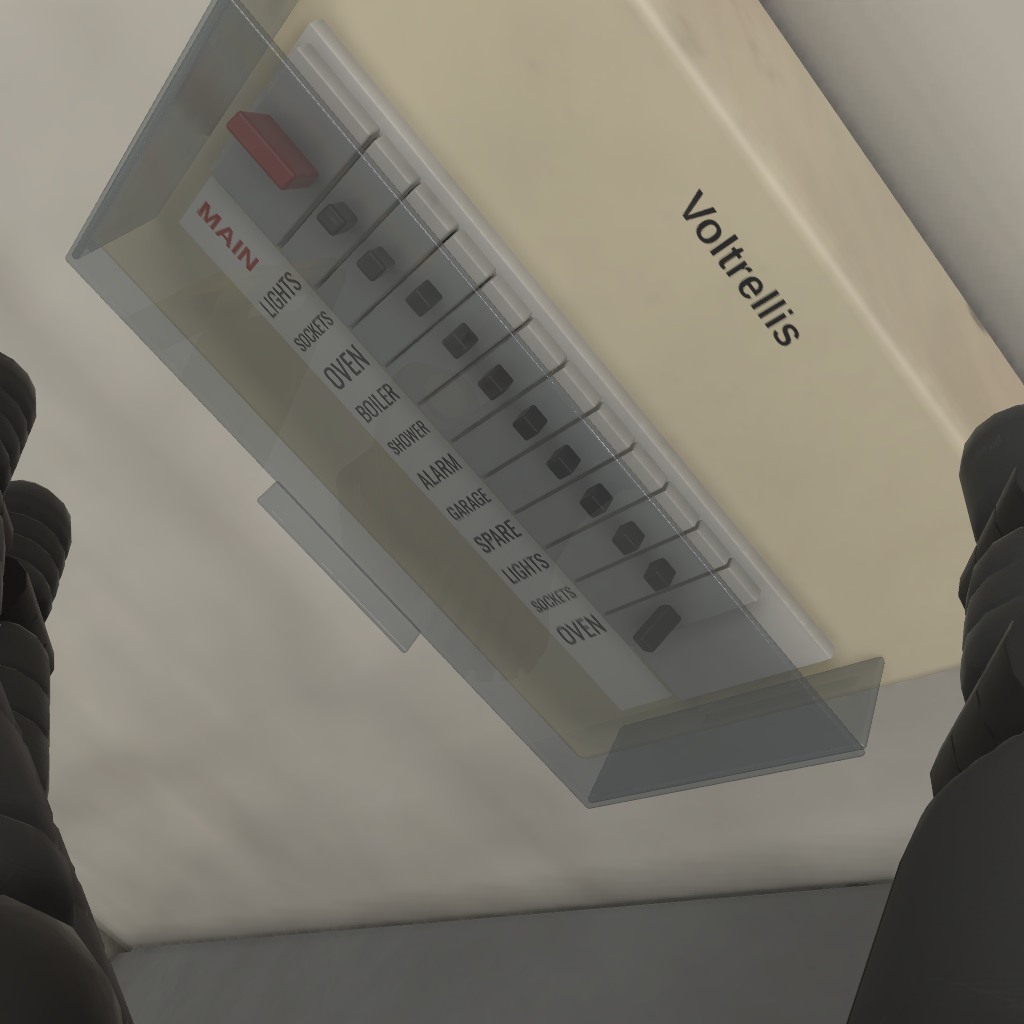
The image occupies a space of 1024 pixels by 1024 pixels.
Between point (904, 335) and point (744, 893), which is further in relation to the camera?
point (744, 893)

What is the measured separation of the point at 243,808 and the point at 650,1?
2.623 ft

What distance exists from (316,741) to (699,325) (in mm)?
540

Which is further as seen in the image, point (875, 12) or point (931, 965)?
point (875, 12)

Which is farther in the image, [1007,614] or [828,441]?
[828,441]

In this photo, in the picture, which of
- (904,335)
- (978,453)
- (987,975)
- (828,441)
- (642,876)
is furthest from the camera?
(642,876)

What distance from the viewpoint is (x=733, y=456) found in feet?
1.015

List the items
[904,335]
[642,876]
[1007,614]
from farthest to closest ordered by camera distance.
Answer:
[642,876] > [904,335] > [1007,614]

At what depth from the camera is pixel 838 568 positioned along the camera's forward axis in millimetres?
318

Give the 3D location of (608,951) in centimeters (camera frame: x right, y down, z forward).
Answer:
(6.6, 29.9, 63.8)

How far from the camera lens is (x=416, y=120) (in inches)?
11.28

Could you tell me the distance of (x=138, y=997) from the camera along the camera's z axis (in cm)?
117.4

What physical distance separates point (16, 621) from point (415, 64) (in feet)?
0.707

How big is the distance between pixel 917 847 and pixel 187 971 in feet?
4.094

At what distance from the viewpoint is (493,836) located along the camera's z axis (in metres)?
0.694

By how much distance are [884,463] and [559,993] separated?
499 mm

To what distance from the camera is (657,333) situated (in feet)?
0.966

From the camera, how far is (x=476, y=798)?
2.204 feet

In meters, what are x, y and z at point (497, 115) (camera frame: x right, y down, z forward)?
(-0.004, -0.116, 0.274)

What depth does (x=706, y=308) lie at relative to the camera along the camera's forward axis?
0.925 feet

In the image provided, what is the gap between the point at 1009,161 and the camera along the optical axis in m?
0.293

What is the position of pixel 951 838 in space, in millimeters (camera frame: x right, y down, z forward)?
(36, 27, 77)

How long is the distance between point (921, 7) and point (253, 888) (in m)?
0.975
